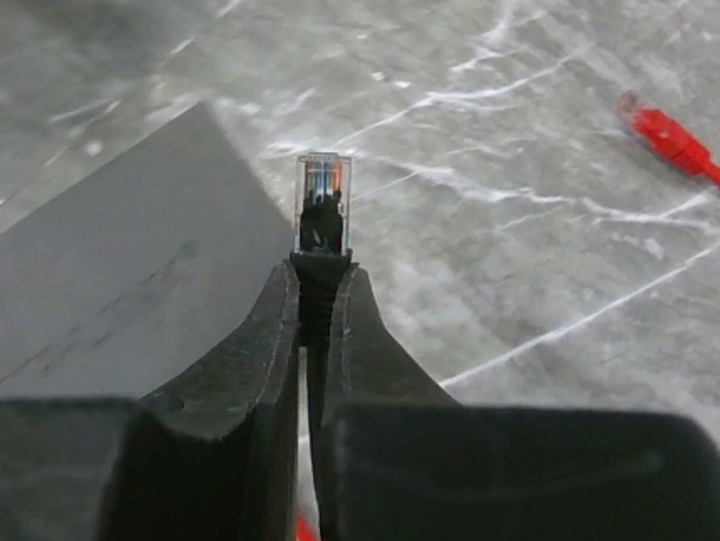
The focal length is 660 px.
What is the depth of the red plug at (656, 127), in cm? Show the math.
Real span ~ 4.4 cm
Edge pixels: (622, 98), (704, 169)
Span in the image = sqrt((704 - 622)**2 + (169 - 98)**2) = 108 px
Distance = focal length * real span / span in the image = 660 * 4.4 / 108 = 26.9 cm
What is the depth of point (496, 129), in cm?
27.3
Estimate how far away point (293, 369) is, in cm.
9.2
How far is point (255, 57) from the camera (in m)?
0.279
